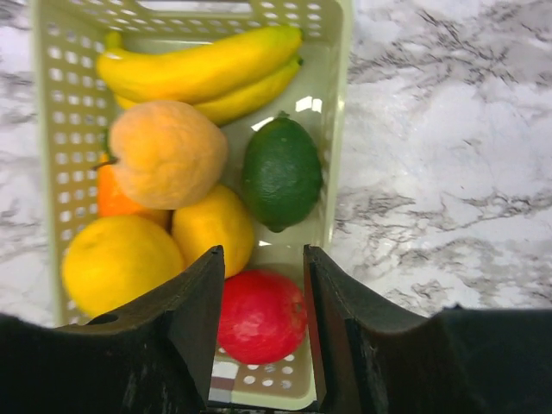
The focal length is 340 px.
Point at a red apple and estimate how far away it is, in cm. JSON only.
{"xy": [263, 314], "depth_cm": 25.0}
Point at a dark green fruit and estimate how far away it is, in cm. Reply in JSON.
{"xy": [282, 167], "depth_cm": 24.1}
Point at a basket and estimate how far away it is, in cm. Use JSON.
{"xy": [78, 107], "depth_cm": 25.9}
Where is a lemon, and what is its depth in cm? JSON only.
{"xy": [122, 256], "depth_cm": 21.3}
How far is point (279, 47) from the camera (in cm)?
23.6
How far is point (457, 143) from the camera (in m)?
0.282
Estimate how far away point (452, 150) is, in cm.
28.4
